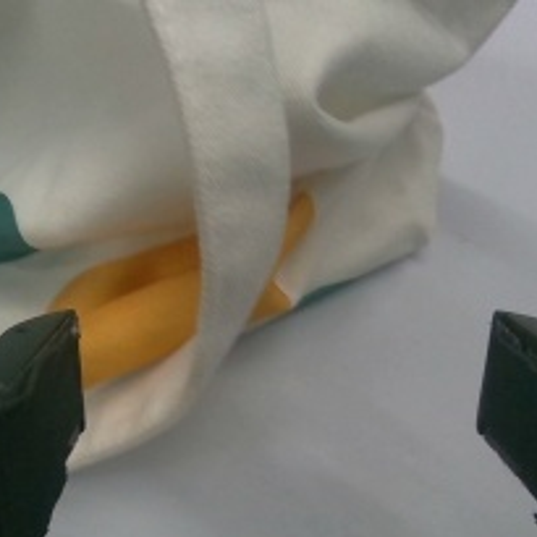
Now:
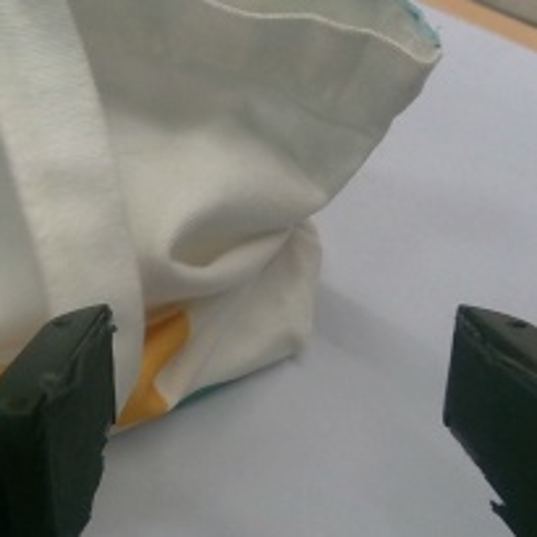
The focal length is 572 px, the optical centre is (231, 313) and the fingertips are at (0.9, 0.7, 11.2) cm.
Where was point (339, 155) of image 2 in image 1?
[478, 5]
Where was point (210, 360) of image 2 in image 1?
[330, 255]
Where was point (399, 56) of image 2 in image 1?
out of view
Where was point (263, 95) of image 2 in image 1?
out of view
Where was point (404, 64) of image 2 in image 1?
out of view
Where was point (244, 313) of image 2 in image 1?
[365, 200]
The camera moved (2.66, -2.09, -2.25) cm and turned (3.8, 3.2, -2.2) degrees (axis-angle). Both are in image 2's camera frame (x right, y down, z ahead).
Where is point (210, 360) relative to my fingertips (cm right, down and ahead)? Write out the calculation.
In image 1: (330, 255)
Lens distortion: small
With the camera's turn undone = (330, 255) rotated by (-3.8, -3.2, 2.2) degrees = (298, 297)
Parallax in x = 298 - 210 = 88 px
Pixels from centre = 298 - 231 = 67 px
Depth = (focal length · move right - pixels from centre · move ahead) / parallax = (572 · 2.66 - 67 · (-2.25)) / 88 = (1521.52 - (-150.75)) / 88 = 1672.27 / 88 = 19.0 cm
Right of the camera = (x - centre x) · depth / focal length = (210 - 231) · 19.0 / 572 = -0.7 cm
Down from the camera = (y - centre y) · depth / focal length = (360 - 313) · 19.0 / 572 = 1.6 cm
Offset = (right, down, depth) - fingertips = (-0.7, 1.6, 19.0) - (0.9, 0.7, 11.2) = (-1.6, 0.9, 7.8) cm
Between the fingers? no
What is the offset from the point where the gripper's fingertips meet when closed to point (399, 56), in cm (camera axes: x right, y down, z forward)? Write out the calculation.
In image 1: out of view, so can't triangulate
Depth by eye ≈ 14.5 cm
Right of the camera = (x - centre x) · depth / focal length = (399 - 231) · 14.5 / 572 = 4.3 cm
Down from the camera = (y - centre y) · depth / focal length = (56 - 313) · 14.5 / 572 = -6.5 cm
Offset = (right, down, depth) - fingertips = (4.3, -6.5, 14.5) - (0.9, 0.7, 11.2) = (3.4, -7.2, 3.3) cm
Between the fingers? no
